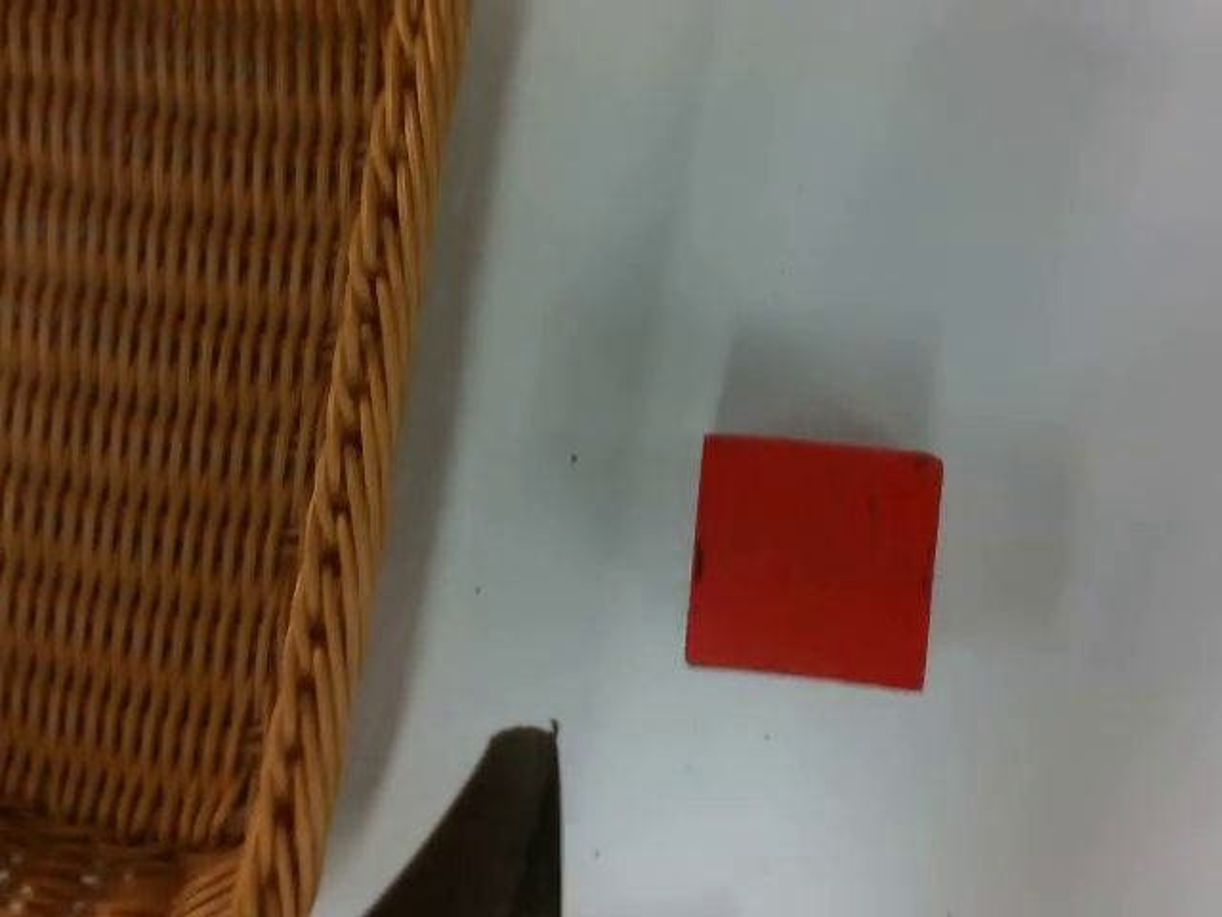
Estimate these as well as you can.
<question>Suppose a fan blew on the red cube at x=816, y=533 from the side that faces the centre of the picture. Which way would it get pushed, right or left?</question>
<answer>right</answer>
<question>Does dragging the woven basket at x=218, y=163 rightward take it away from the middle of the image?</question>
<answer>no</answer>
